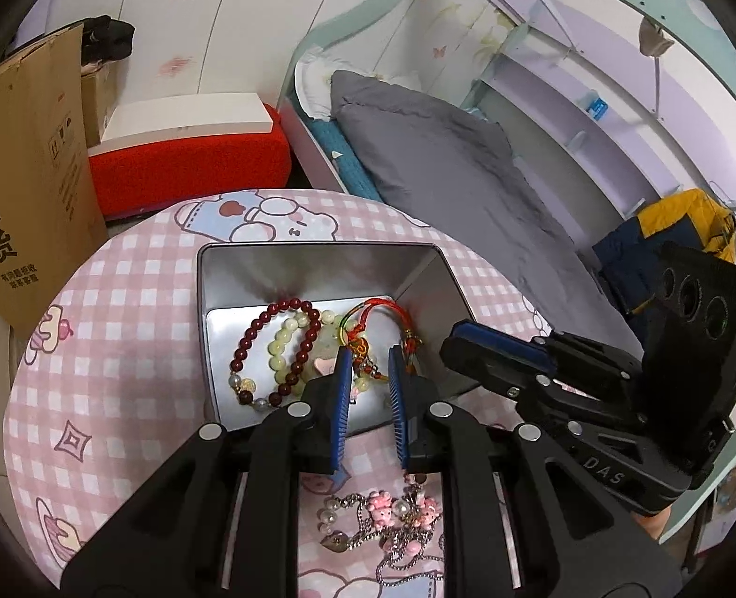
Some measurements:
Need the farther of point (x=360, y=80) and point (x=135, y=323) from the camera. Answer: Point (x=360, y=80) sits farther back.
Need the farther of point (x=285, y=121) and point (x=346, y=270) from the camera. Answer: Point (x=285, y=121) sits farther back.
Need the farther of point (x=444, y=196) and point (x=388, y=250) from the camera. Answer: Point (x=444, y=196) sits farther back.
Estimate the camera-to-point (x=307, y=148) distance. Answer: It's roughly 90.7 cm from the lens.
